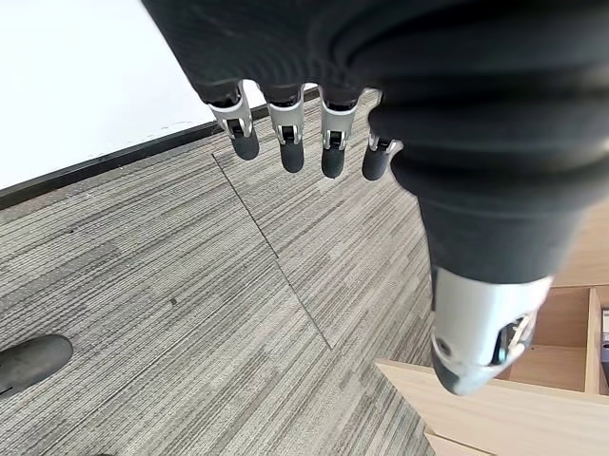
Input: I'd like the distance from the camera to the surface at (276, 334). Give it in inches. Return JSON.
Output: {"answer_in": 27.8}
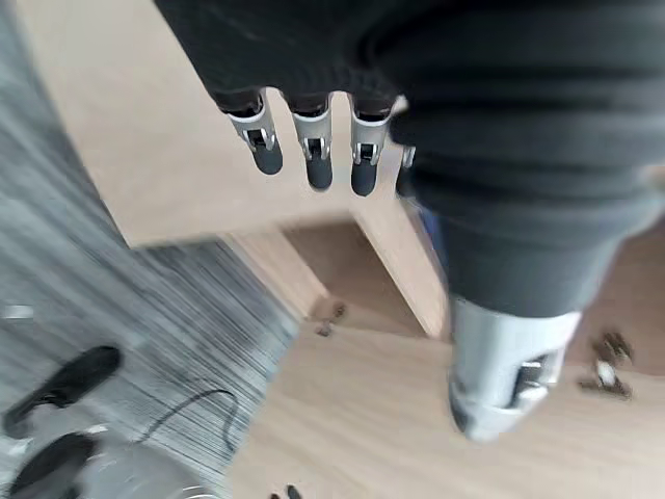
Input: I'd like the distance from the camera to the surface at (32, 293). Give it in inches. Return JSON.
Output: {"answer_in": 21.1}
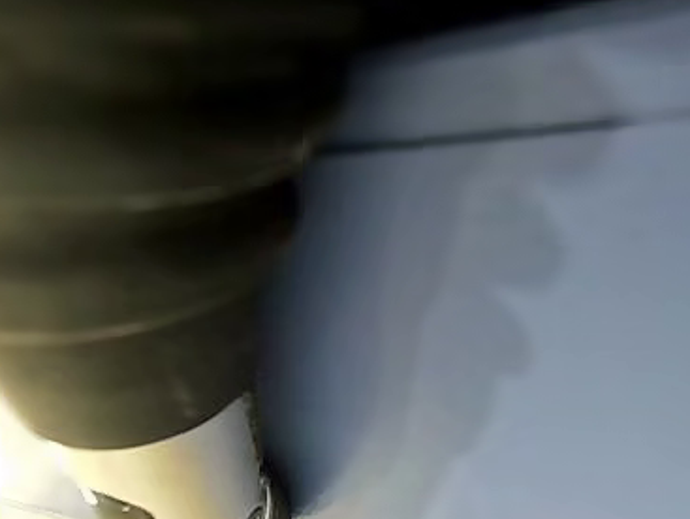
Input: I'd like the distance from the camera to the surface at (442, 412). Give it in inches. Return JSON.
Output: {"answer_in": 3.4}
